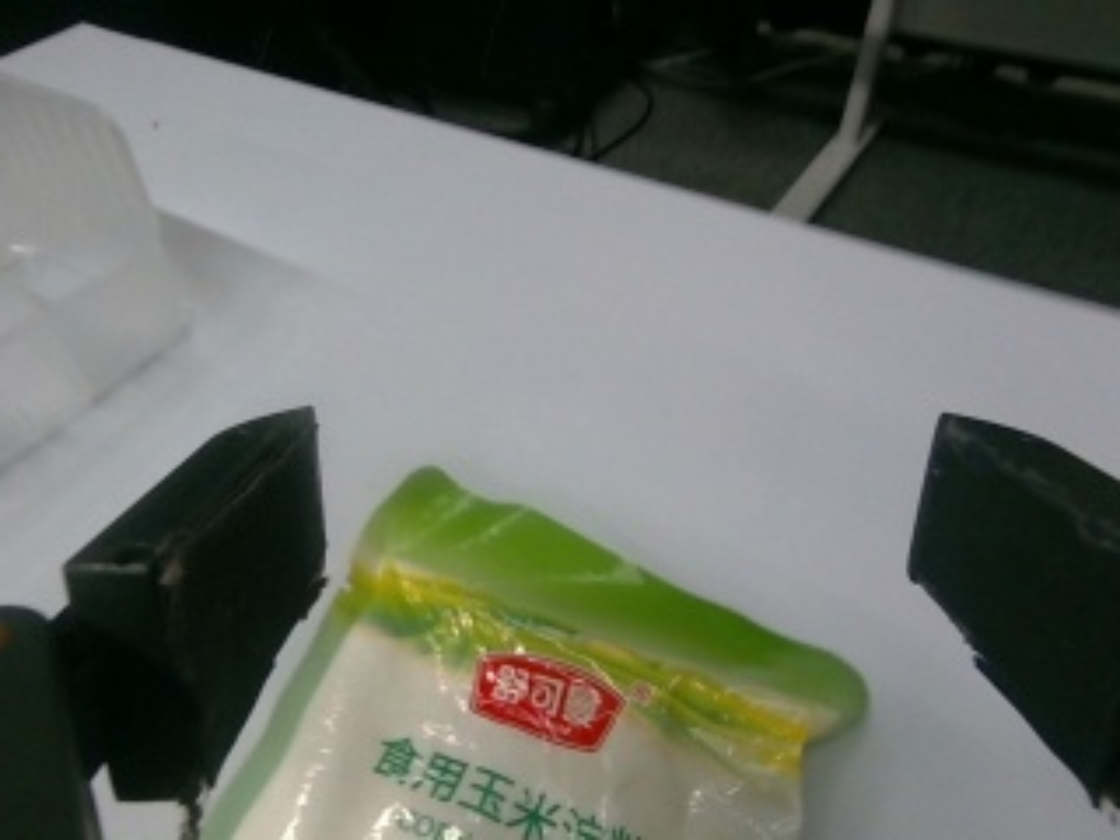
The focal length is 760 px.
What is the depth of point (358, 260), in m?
0.371
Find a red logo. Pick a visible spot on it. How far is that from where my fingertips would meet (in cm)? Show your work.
Where the fingertips would meet: pixel (601, 463), depth ≈ 11.2 cm
Red logo: pixel (540, 694), depth ≈ 19.9 cm
Forward = object depth − fingertip depth = 19.9 − 11.2 = 8.7 cm
Right of the fingertips ≈ -0.9 cm
Down from the fingertips ≈ 6.6 cm
Straight-line distance = √(forward² + right² + down²) = √(8.7² + (-0.9)² + 6.6²) = 11.0 cm
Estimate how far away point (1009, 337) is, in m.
0.313
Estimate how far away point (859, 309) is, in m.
0.329
